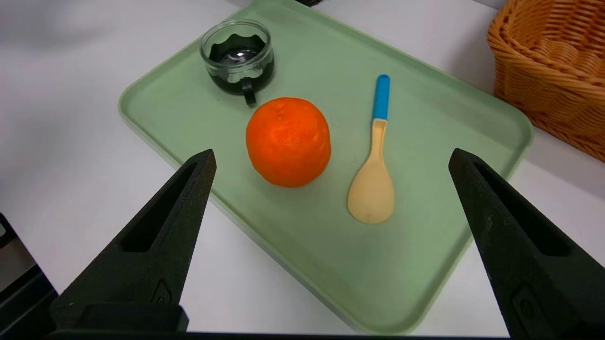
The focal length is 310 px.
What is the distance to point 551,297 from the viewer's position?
0.215 ft

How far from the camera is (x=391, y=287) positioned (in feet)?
0.803

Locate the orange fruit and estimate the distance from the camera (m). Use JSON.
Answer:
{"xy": [288, 141], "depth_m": 0.236}

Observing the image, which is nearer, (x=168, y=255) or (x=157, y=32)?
(x=168, y=255)

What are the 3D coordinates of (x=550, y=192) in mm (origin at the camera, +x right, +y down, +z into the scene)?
(225, 18, 278)

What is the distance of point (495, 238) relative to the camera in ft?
0.287

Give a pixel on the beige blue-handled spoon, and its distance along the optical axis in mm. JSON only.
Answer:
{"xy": [374, 165], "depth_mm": 283}

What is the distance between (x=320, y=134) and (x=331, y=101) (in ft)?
0.355

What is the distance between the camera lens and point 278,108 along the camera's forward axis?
24.7 cm

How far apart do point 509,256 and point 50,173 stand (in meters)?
0.400

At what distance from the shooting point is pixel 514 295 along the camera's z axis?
0.078 metres

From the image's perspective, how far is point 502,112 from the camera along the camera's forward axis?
1.034 feet

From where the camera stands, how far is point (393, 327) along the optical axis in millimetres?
230

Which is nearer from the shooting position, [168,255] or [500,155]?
[168,255]

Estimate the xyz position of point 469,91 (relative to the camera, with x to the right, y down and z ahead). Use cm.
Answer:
(17.8, -8.7, 33.0)

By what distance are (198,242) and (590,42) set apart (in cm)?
47.1

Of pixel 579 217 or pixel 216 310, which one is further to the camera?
pixel 579 217

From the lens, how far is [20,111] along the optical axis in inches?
14.29

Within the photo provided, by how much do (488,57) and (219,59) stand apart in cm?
31.9
